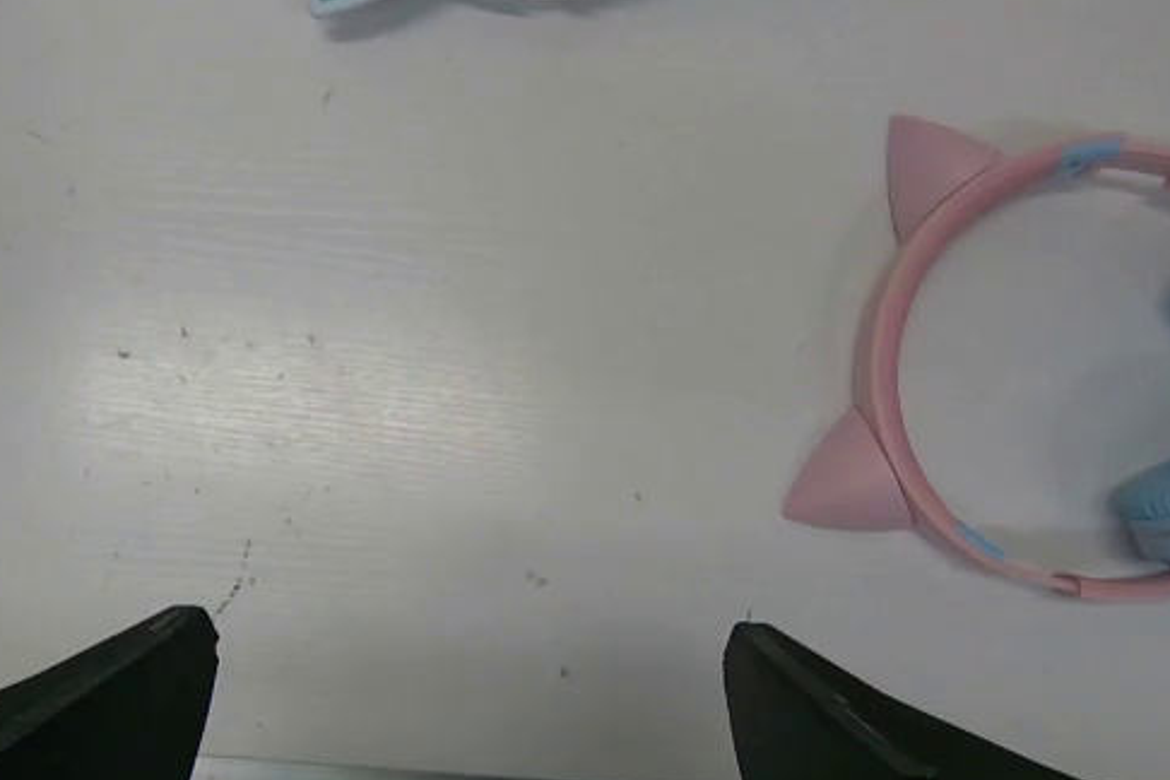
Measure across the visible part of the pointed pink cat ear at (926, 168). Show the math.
Actual size ≈ 3.8 cm
Edge pixels: (891, 127), (950, 197)
Size in pixels = √((950 − 891)² + (197 − 127)²) = 92 px
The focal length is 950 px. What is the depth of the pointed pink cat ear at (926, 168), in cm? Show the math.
Depth = focal length × actual size ÷ size in pixels = 950 × 3.8 ÷ 92 = 39.2 cm
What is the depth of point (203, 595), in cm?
38.4
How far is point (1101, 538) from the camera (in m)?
0.393
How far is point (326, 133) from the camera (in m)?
0.377
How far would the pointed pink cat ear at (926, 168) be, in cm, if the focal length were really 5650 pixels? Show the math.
Depth = focal length × actual size ÷ size in pixels = 5650 × 3.8 ÷ 92 = 233.4 cm
